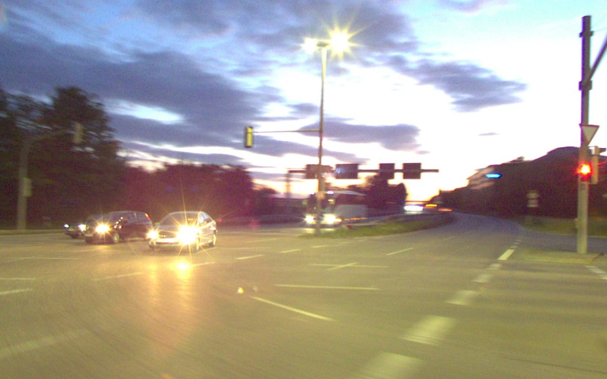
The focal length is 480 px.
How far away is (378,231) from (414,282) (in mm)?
21901

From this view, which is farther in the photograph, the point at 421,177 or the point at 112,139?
the point at 421,177

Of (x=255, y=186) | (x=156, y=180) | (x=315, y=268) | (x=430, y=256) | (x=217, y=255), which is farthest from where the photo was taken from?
(x=255, y=186)

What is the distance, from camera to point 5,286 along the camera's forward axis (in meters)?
8.88

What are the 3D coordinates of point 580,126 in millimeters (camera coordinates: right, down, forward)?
(9177, -2034, 17200)

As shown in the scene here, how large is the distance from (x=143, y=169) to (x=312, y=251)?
49189 millimetres

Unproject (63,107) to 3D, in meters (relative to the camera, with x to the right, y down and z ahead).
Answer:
(-20.74, -6.96, 39.79)

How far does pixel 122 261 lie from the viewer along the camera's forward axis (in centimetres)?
1387

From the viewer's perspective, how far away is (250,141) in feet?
100

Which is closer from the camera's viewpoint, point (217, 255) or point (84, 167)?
point (217, 255)

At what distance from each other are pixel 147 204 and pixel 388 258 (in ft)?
128

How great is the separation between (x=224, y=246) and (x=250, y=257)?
15.6ft

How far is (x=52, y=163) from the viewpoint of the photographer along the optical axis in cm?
4380

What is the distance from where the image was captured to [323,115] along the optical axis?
28560 millimetres

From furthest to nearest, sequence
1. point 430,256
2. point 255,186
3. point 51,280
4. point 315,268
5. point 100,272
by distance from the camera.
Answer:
point 255,186
point 430,256
point 315,268
point 100,272
point 51,280

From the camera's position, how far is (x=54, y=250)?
17.6 metres

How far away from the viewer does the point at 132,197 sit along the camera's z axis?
4994cm

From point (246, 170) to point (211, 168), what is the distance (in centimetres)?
506

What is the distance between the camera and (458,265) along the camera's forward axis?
14.2 meters

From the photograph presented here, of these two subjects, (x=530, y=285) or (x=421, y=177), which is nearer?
(x=530, y=285)

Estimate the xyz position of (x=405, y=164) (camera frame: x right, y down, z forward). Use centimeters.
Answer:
(1344, -319, 6626)

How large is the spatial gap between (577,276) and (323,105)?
18820 millimetres

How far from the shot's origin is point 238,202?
6381 centimetres
